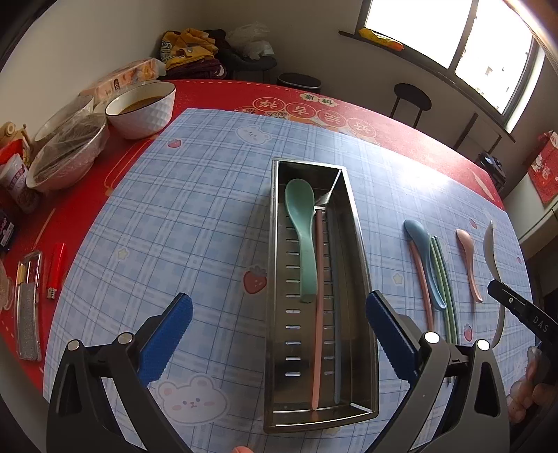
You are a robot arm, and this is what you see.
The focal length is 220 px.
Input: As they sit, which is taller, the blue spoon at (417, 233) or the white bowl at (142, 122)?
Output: the white bowl
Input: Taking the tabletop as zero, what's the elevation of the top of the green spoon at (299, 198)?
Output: approximately 24 mm
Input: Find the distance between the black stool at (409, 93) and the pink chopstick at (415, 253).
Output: approximately 1155 mm
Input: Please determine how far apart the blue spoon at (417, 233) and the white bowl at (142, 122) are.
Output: approximately 470 mm
